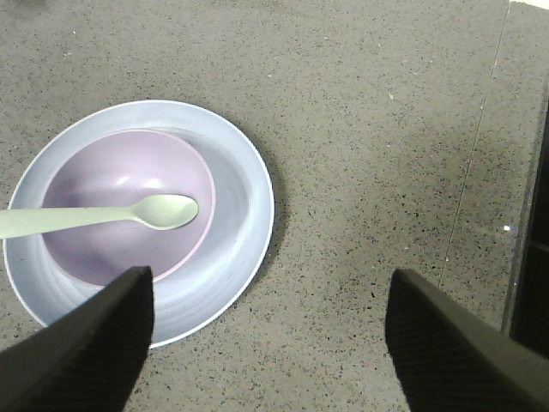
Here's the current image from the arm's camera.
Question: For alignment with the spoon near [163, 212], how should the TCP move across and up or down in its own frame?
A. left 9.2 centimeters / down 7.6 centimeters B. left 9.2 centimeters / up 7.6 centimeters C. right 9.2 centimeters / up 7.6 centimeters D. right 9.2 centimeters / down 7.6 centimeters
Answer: A. left 9.2 centimeters / down 7.6 centimeters

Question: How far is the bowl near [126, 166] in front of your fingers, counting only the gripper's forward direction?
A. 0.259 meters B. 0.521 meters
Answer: A. 0.259 meters

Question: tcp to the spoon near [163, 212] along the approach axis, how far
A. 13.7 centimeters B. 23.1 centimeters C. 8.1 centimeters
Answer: B. 23.1 centimeters

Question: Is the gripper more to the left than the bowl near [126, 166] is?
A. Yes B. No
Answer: B. No

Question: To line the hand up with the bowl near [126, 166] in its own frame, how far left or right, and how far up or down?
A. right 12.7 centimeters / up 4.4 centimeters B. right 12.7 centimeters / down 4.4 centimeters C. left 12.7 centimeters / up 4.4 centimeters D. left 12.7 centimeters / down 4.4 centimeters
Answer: D. left 12.7 centimeters / down 4.4 centimeters

